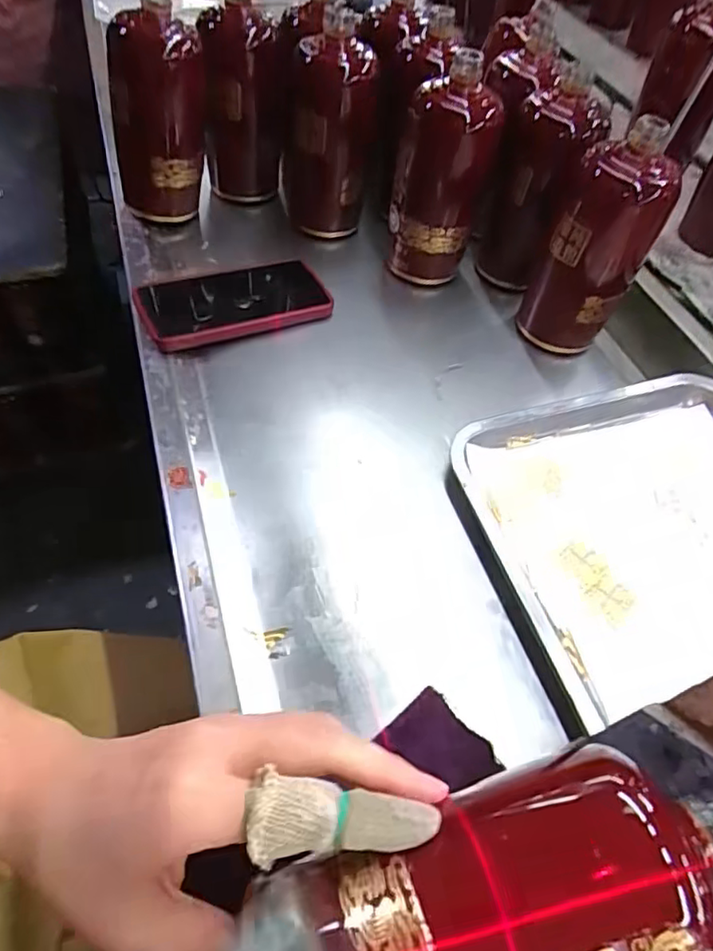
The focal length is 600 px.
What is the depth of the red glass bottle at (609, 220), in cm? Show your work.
Endpoints: (657, 117), (551, 353)
True size ≈ 22.3 cm
Apparent size = sqrt((657 - 551)^2 + (353 - 117)^2) = 259 px
Depth = focal length * true size / apparent size = 600 * 22.3 / 259 = 51.7 cm
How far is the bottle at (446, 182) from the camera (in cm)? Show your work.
Endpoints: (471, 47), (413, 284)
True size ≈ 22.9 cm
Apparent size = sqrt((471 - 413)^2 + (284 - 47)^2) = 244 px
Depth = focal length * true size / apparent size = 600 * 22.9 / 244 = 56.3 cm
